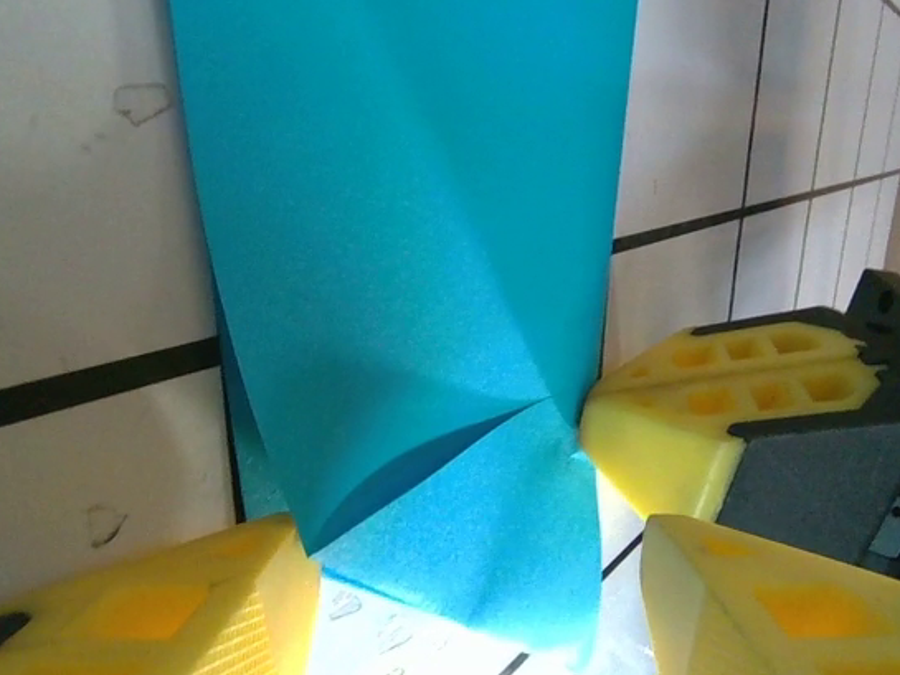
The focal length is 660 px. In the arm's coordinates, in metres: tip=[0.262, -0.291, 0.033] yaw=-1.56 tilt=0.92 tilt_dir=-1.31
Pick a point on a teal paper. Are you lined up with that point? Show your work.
Teal paper: at (407, 73)
Going straight down, the gripper lands at: (366, 492)
Offset right in the image ≈ 0.011 m
Offset up in the image ≈ 0.066 m
Image right, in the arm's axes = (cos(yaw), sin(yaw)) = (cos(-1.56), sin(-1.56)) = (0.011, -1.000)
Image up, in the arm's axes = (-sin(yaw), cos(yaw)) = (1.000, 0.011)
Move = offset right · image right + offset up · image up = 0.011 · (0.011, -1.000) + 0.066 · (1.000, 0.011) = (0.066, -0.010) m
Target = tip + move = (0.262, -0.291) + (0.066, -0.010) = (0.328, -0.301) m
Length of the move = √(0.066² + (-0.010)²) = 0.067 m
Lined up (within 0.02 m)? 0.067 ≥ 0.02, so no
